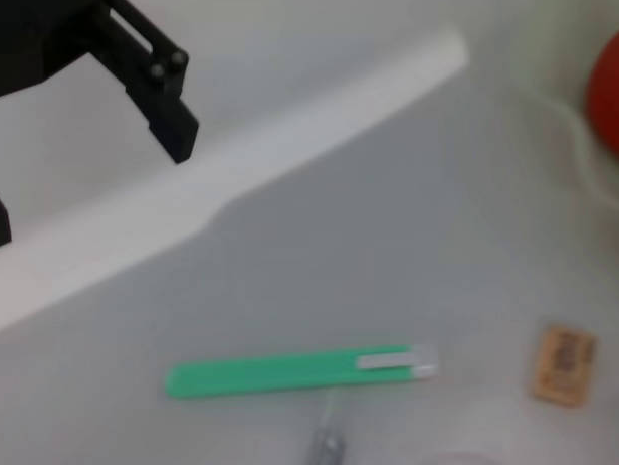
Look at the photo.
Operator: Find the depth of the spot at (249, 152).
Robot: 34.7 centimeters.
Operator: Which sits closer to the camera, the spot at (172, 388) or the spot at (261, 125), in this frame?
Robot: The spot at (172, 388).
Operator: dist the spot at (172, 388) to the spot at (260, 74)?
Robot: 19.0 centimeters.
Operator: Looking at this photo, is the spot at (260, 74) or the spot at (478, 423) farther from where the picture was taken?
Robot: The spot at (260, 74).
